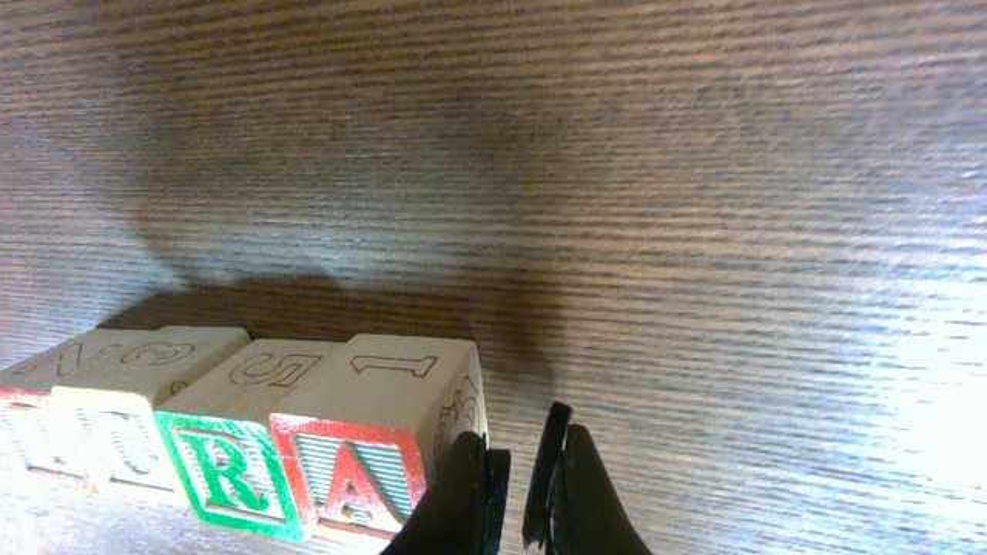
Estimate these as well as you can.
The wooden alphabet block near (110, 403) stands 3.1 cm high.
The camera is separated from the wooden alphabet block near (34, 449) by 12.1 cm.
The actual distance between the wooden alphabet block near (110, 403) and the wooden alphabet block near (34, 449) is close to 3.7 cm.
